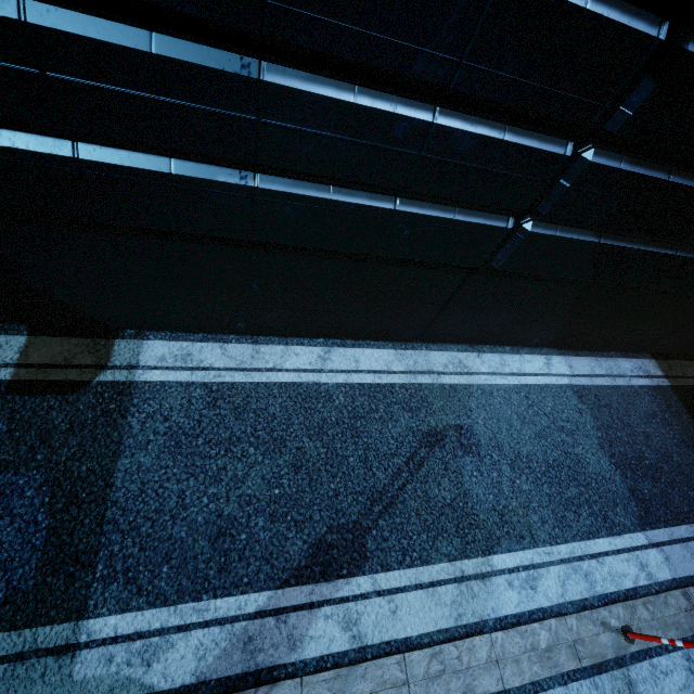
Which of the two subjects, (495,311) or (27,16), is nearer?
(27,16)

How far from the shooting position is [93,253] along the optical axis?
4.13 m

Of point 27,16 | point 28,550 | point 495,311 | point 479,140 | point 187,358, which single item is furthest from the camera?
point 495,311

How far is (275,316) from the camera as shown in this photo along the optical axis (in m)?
5.59

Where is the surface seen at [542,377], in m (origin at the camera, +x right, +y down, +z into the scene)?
(4.13, 0.65, 7.32)

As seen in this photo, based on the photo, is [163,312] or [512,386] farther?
[512,386]

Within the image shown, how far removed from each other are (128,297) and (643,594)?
29.4ft

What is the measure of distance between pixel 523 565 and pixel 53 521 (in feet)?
20.6

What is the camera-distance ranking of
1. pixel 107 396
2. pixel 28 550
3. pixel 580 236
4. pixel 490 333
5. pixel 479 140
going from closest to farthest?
pixel 479 140
pixel 28 550
pixel 580 236
pixel 107 396
pixel 490 333

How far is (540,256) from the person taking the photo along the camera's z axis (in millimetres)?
4793

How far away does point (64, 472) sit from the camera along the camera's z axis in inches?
169

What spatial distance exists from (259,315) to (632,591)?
7289mm

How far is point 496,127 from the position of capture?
128 inches

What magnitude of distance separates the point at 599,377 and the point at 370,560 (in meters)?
6.54

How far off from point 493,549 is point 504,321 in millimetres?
3850

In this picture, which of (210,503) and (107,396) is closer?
(210,503)

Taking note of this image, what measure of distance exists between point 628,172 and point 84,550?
7.41 meters

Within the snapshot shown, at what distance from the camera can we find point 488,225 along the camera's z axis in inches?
165

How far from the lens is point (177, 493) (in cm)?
450

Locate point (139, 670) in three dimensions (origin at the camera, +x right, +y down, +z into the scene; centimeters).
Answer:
(-215, 335, 359)

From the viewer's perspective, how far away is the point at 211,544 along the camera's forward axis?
4309mm

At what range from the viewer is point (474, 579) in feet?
16.1

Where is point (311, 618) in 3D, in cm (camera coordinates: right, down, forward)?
(-43, 328, 419)
